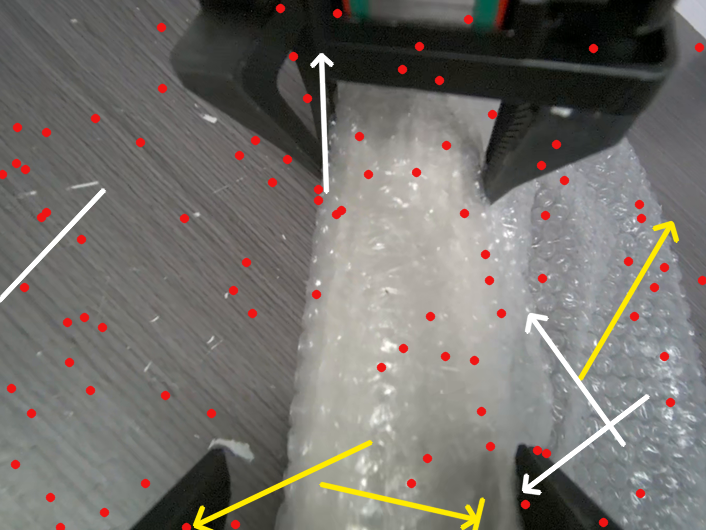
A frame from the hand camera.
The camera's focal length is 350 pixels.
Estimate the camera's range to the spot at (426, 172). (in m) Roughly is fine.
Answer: Looking through the camera, the spot at (426, 172) is about 0.13 m away.
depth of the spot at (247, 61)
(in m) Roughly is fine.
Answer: The spot at (247, 61) has a depth from the camera of 0.09 m.
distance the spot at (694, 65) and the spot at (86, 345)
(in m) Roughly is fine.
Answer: In the real scene, the spot at (694, 65) and the spot at (86, 345) are separated by 0.49 m, point to point.
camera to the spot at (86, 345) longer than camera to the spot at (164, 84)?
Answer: No
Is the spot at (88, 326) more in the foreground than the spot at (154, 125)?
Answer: Yes
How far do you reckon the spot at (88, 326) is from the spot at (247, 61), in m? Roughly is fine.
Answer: The distance of the spot at (88, 326) from the spot at (247, 61) is about 0.10 m.
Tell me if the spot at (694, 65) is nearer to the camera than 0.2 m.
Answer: No
